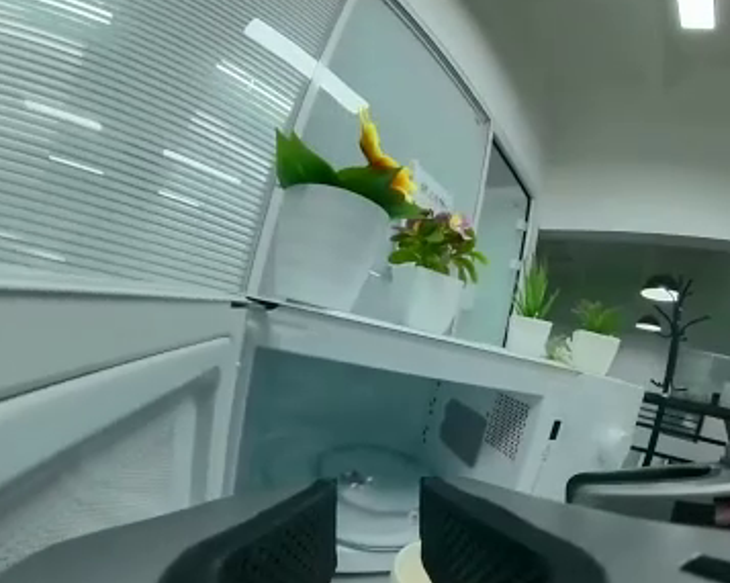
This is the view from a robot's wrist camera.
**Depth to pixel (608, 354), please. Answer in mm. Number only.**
298

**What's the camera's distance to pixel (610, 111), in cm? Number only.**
218.4

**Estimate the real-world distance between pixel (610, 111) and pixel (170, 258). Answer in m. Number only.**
3.462

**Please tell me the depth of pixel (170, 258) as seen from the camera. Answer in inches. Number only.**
28.1

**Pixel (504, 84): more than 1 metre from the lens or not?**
Yes.

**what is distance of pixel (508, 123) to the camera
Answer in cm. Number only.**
195.5

